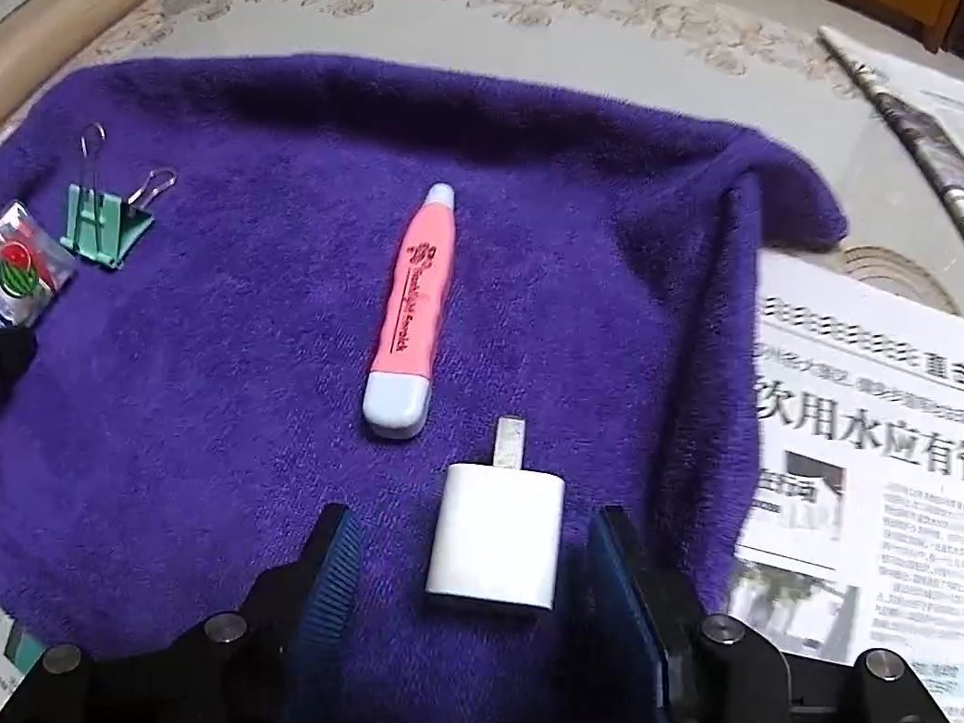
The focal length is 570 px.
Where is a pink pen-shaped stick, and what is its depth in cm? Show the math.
Location: (411, 297)
Opposite edges: (387, 305), (441, 316)
Size in the image = √((441 − 387)² + (316 − 305)²) = 55 px
Real size ≈ 1.6 cm
Depth = focal length × real size / size in the image = 570 × 1.6 / 55 = 16.6 cm
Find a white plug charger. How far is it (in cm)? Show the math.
Location: (499, 538)
Opposite edges: (442, 501), (561, 518)
Size in the image = √((561 − 442)² + (518 − 501)²) = 120 px
Real size ≈ 2.4 cm
Depth = focal length × real size / size in the image = 570 × 2.4 / 120 = 11.4 cm
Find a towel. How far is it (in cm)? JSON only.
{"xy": [276, 132], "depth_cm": 21.3}
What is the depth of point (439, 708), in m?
0.115
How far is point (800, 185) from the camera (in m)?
0.158
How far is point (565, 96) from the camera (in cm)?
17.3
